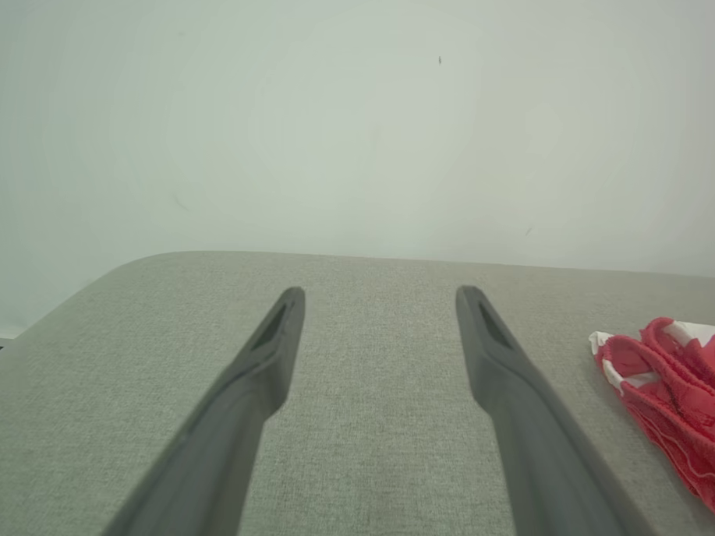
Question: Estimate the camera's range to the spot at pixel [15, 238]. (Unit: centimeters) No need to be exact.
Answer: That's 68 centimeters.

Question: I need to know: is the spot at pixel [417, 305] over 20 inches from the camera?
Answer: Nope

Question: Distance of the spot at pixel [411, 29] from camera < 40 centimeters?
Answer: Nope

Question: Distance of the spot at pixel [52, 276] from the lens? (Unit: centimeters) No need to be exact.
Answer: Looks like 70 centimeters.

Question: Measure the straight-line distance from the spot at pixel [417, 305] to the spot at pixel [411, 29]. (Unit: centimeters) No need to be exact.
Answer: roughly 40 centimeters

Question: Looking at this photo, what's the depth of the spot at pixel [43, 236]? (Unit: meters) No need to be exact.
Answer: The camera is 0.67 meters from the spot at pixel [43, 236].

